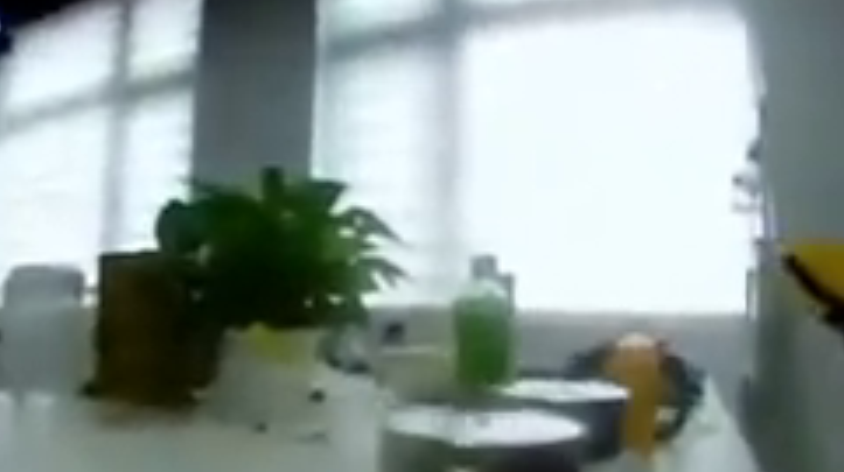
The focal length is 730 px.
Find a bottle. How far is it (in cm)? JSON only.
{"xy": [488, 305], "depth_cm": 73.4}
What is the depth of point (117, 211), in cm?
357.8
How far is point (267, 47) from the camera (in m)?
3.072
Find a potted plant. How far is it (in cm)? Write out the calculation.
Pixel: (278, 260)
Edge pixels: (194, 318), (393, 242)
Apparent size = √((393 − 194)² + (318 − 242)²) = 213 px
Actual size ≈ 31.9 cm
Distance from the camera = focal length × actual size ÷ apparent size = 730 × 31.9 ÷ 213 = 109.3 cm
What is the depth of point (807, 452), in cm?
196.2
